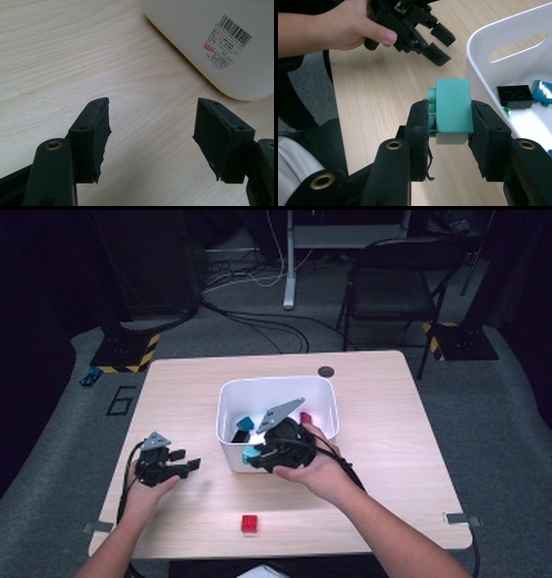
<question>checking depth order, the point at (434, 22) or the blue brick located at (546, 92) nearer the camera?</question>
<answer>the blue brick located at (546, 92)</answer>
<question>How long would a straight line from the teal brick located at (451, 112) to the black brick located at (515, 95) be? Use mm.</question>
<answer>211 mm</answer>
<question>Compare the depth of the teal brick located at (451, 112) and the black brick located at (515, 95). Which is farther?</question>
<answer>the black brick</answer>
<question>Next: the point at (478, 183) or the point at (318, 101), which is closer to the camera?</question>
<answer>the point at (478, 183)</answer>
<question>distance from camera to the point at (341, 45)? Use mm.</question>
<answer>291 mm</answer>
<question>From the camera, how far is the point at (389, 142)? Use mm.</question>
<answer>73 mm</answer>
